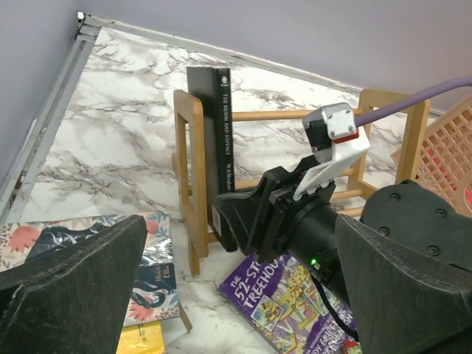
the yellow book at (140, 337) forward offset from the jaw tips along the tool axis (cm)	1.6
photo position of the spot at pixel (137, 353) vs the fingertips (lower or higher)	lower
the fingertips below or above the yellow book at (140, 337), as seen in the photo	above
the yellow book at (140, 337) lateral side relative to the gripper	left
